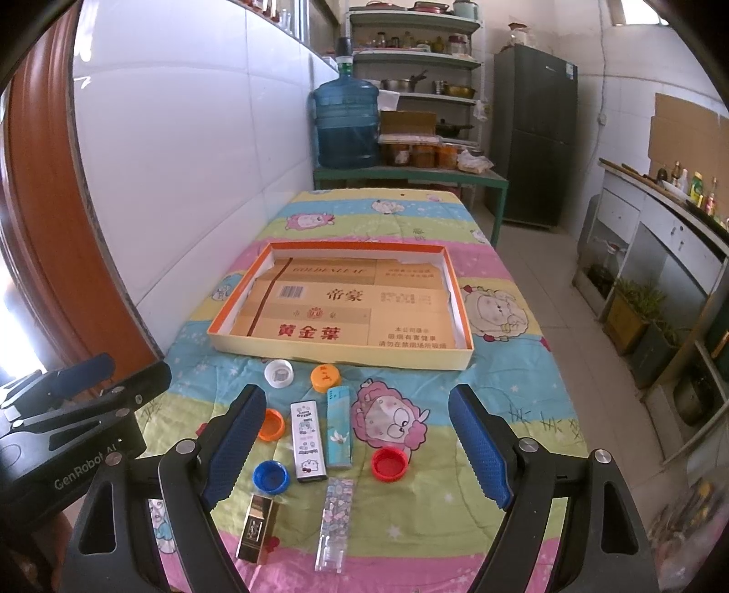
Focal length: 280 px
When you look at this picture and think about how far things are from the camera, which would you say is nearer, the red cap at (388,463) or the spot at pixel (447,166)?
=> The red cap at (388,463) is in front.
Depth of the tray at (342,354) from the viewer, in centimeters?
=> The camera is 29 centimeters from the tray at (342,354).
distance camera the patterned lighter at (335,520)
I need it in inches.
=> I'd say 6 inches.
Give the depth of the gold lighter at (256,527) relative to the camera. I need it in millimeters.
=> Maybe 155 millimeters.
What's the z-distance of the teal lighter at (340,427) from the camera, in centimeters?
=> I'd say 23 centimeters.
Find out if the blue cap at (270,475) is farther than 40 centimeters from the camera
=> No
